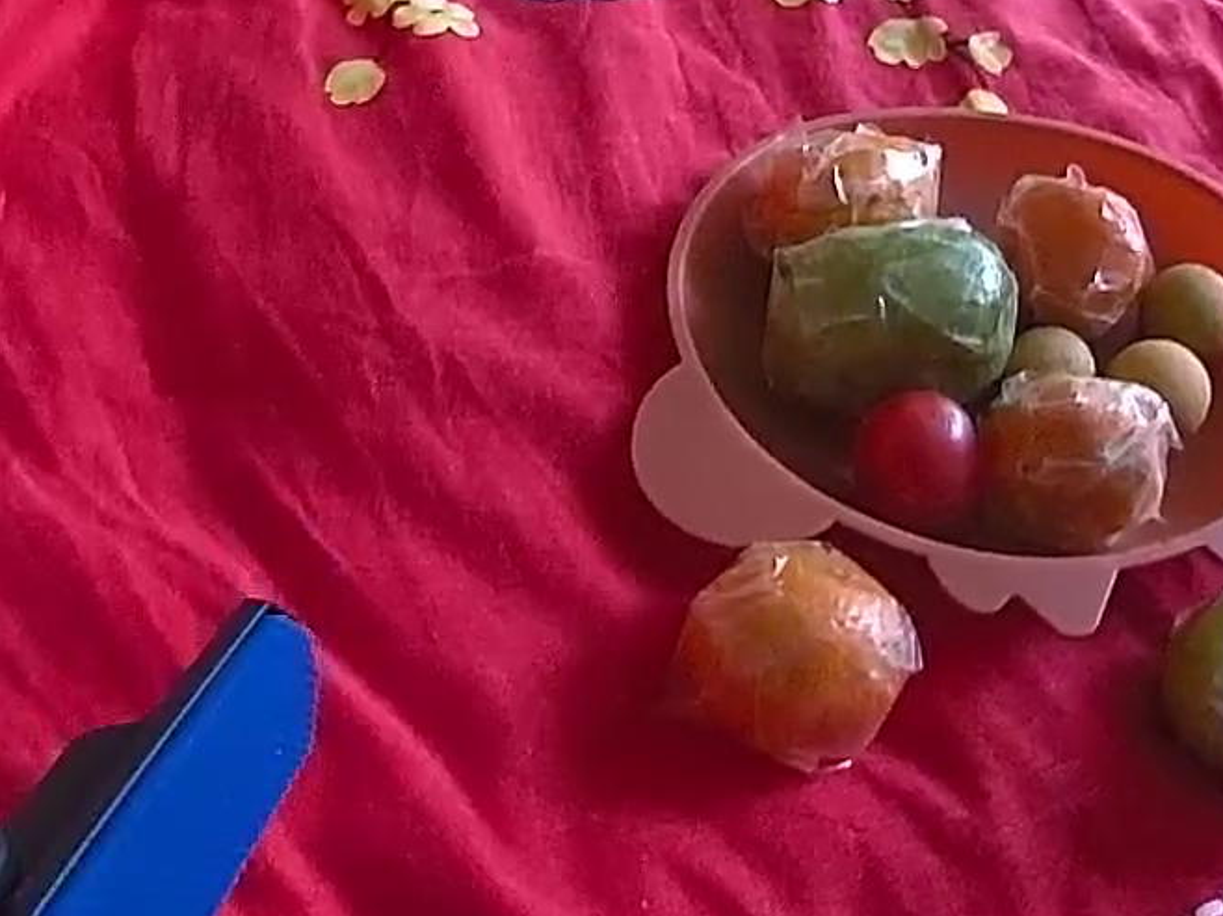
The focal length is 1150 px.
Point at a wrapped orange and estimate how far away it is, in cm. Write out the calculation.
Pixel: (794, 654)
Opposite edges: (700, 592), (887, 717)
Size in the image = sqrt((887 - 700)^2 + (717 - 592)^2) = 225 px
True size: about 4.0 cm
Distance = focal length * true size / size in the image = 1150 * 4.0 / 225 = 20.4 cm
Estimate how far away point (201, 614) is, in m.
0.189
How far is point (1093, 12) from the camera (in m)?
0.361
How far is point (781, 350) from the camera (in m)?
0.244
